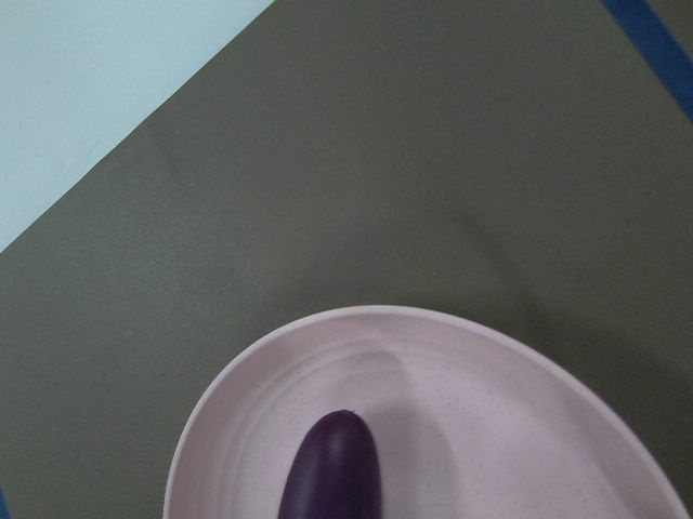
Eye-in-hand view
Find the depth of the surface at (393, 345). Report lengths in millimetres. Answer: It's 193 mm away.
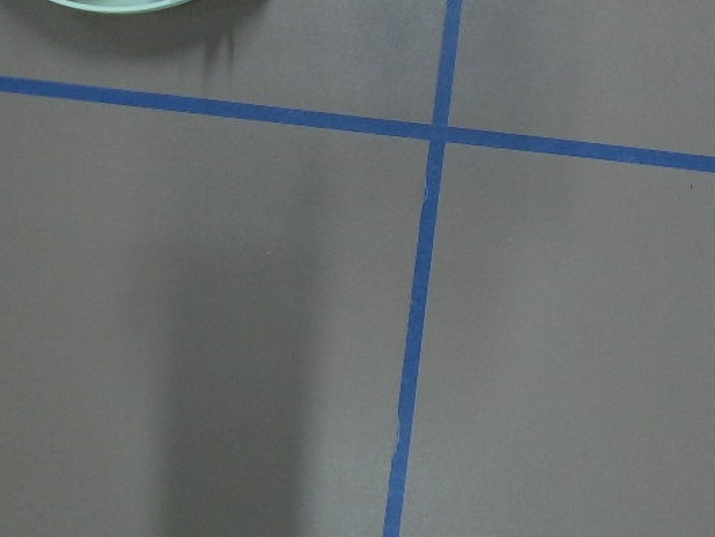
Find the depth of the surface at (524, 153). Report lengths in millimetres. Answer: It's 401 mm away.
